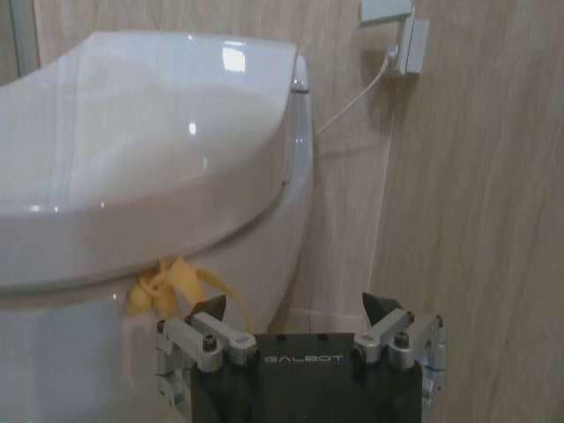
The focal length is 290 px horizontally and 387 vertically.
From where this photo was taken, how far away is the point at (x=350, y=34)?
26.4in
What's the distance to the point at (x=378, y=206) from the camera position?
28.9in
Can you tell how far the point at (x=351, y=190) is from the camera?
28.9in
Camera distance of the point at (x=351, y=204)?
29.2in
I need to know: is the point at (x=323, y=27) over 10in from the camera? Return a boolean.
True
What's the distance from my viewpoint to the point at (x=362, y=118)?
27.4in
